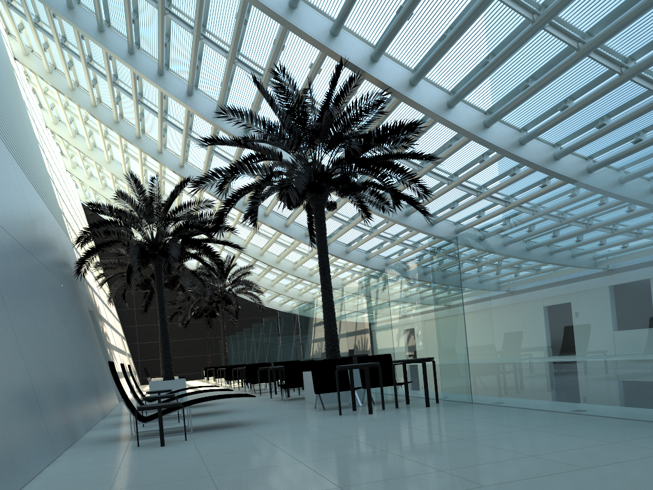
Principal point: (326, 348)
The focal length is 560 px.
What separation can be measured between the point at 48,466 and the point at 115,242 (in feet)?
35.8

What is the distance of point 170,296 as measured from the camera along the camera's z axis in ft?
132

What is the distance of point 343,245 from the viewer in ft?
79.3

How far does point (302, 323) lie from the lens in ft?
55.2

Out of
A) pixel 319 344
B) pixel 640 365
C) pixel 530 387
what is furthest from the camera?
pixel 319 344

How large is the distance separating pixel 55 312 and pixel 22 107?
10.6 metres

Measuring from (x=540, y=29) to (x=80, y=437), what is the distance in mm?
10091

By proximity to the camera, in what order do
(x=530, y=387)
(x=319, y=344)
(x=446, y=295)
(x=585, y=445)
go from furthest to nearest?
(x=319, y=344) > (x=446, y=295) > (x=530, y=387) > (x=585, y=445)

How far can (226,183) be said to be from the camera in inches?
484

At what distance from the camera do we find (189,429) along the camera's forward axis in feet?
28.5

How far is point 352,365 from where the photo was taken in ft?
28.0

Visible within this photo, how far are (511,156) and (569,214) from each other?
275 inches

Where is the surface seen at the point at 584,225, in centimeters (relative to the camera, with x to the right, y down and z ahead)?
(288, -137, 622)

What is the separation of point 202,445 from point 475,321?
14.6ft

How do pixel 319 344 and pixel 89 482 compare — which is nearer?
pixel 89 482

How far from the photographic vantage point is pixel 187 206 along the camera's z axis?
16437 millimetres

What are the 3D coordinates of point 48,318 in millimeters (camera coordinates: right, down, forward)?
(-4742, -520, 9494)

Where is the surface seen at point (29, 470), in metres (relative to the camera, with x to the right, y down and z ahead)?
(-2.91, 1.20, 5.45)

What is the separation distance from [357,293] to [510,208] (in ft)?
19.7

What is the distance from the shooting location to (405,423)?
7.12 m

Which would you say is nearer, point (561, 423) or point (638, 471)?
point (638, 471)

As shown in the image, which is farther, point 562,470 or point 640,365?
point 640,365

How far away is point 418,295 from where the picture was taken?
10221 mm
